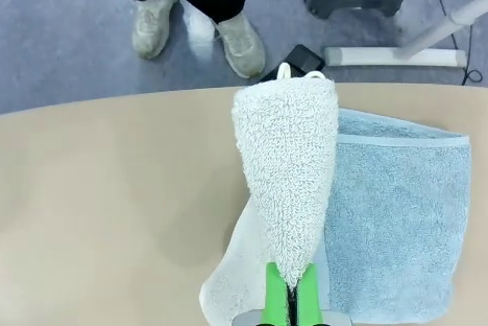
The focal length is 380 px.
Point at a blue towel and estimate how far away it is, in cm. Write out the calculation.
Location: (397, 211)
Endpoints: (375, 323), (411, 123)
Apparent size = √((411 − 375)² + (323 − 123)²) = 203 px
Physical size ≈ 18.8 cm
Depth = focal length × physical size ÷ apparent size = 380 × 18.8 ÷ 203 = 35.2 cm
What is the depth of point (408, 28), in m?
1.207
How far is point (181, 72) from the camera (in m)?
1.166
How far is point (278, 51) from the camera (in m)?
1.196
